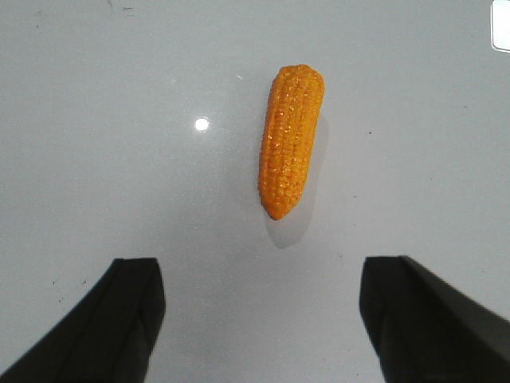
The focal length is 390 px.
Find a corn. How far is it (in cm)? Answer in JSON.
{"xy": [296, 95], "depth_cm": 32.5}
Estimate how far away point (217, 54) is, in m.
0.40
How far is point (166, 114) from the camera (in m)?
0.37
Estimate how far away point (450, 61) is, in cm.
39.0
